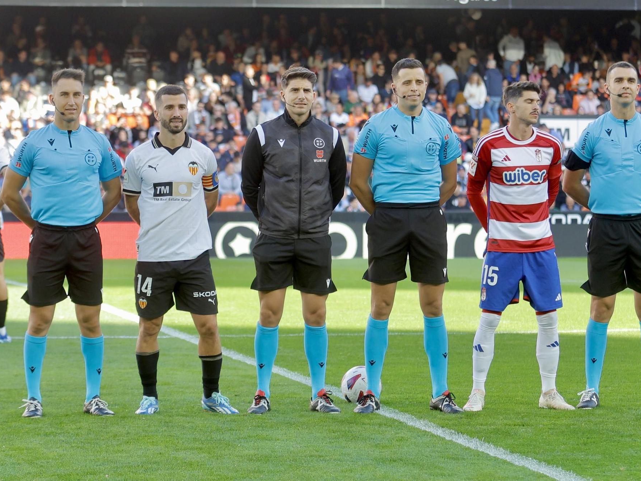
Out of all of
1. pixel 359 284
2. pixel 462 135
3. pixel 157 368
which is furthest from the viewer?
pixel 462 135

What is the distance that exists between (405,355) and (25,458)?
282 inches

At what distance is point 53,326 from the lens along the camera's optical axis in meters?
20.6

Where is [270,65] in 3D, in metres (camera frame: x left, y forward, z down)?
(1.40, 51.48, -4.88)

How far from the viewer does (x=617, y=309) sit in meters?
22.6

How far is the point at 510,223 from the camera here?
38.1 ft

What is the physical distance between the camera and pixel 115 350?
1693 centimetres

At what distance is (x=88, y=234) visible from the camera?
37.8ft

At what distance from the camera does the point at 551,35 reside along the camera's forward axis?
54996 mm

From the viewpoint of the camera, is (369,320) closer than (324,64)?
Yes

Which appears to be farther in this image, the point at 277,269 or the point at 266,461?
the point at 277,269

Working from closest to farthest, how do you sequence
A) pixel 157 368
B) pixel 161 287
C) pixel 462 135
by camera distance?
pixel 161 287 < pixel 157 368 < pixel 462 135

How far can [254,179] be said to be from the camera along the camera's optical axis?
11.7 m

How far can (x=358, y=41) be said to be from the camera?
5415cm

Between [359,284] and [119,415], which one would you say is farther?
[359,284]

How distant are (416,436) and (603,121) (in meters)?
3.03

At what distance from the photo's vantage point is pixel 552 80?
51842mm

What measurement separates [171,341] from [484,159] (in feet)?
22.8

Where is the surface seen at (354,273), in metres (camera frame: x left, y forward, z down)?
(-0.59, 32.28, 0.58)

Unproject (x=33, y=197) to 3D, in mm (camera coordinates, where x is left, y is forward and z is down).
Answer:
(1774, 11416, -263)

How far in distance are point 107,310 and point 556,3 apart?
2777 cm

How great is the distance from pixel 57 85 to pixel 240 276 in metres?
19.9

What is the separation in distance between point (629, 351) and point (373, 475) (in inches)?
321
